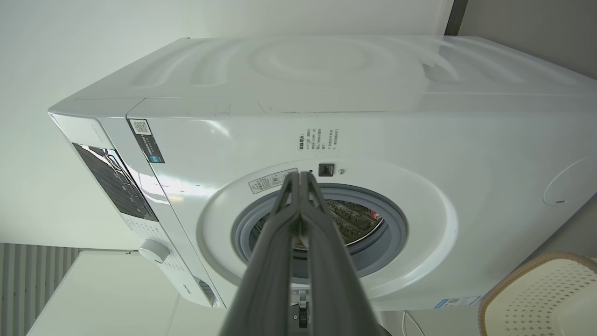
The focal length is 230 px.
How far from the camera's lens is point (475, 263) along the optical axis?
477mm

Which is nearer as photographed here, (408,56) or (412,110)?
(412,110)

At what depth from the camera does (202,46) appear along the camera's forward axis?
0.550 metres

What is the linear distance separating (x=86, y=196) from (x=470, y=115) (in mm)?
1543

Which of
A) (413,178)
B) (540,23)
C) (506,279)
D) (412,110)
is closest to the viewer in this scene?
(412,110)

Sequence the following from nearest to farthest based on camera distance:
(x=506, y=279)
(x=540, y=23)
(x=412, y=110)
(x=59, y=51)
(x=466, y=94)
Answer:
(x=412, y=110) < (x=466, y=94) < (x=506, y=279) < (x=540, y=23) < (x=59, y=51)

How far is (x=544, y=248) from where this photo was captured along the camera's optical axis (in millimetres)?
449

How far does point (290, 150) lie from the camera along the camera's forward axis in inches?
11.49

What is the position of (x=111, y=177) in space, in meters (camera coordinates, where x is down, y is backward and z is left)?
(0.018, -0.341, 0.280)

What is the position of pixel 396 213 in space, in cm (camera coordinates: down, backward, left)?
(8.3, -39.6, -17.3)

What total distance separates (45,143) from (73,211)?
1.499ft

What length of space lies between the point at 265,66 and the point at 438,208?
395mm

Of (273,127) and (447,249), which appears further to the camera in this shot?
(447,249)

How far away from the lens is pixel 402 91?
12.06 inches

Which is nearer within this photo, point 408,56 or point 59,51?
point 408,56

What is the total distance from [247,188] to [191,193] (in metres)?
0.082

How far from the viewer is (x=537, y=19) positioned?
18.28 inches

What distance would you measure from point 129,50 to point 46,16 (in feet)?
0.890

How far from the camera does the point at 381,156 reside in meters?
0.297

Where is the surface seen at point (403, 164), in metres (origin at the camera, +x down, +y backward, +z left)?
(-0.002, -0.304, -0.142)

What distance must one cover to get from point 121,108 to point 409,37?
29.00 inches

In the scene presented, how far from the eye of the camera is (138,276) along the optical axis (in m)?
1.230

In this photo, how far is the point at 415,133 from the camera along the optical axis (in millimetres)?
276
